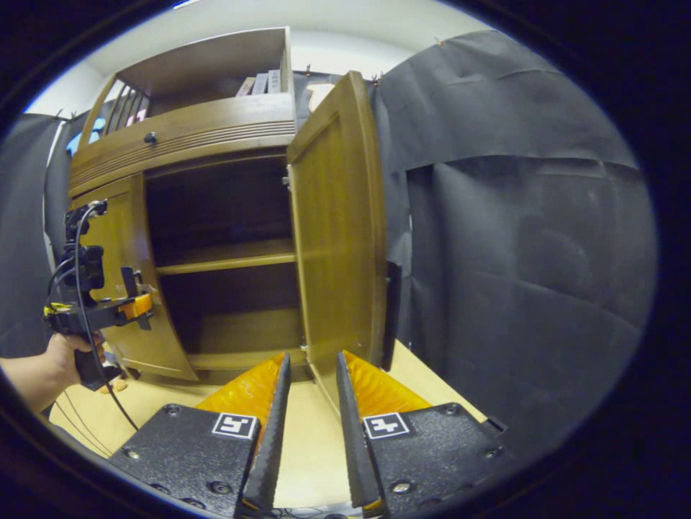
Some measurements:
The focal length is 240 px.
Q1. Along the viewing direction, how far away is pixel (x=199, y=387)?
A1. 45 cm

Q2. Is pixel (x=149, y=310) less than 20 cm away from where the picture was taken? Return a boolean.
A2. False

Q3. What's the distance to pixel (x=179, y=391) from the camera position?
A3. 41 cm

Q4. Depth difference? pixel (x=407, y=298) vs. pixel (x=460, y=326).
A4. 40 cm

